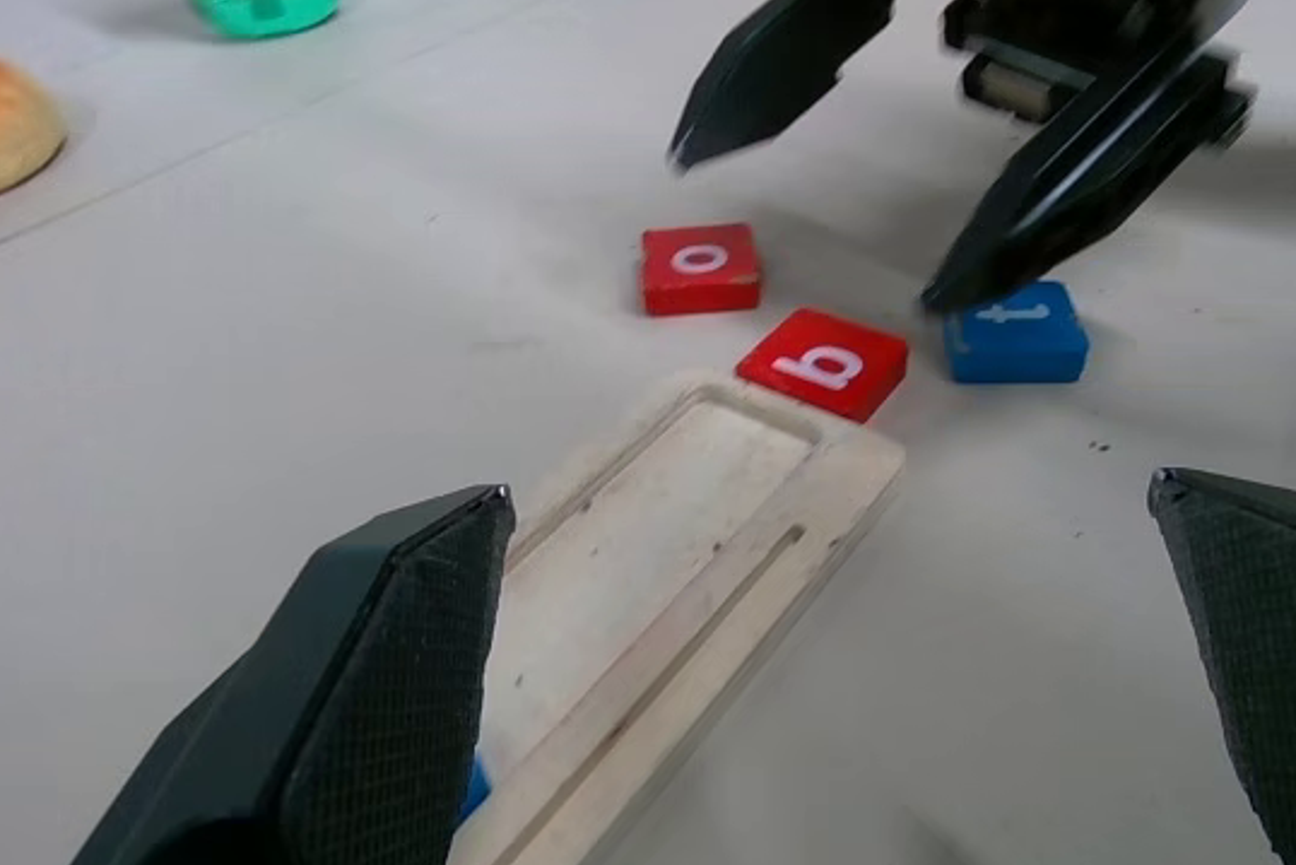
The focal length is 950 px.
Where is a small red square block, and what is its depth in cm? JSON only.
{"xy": [834, 362], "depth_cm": 22.2}
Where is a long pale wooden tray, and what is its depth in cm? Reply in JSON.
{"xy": [668, 555], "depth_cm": 18.3}
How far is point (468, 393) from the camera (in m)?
0.226
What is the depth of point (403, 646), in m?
0.074
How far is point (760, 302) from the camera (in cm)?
25.1
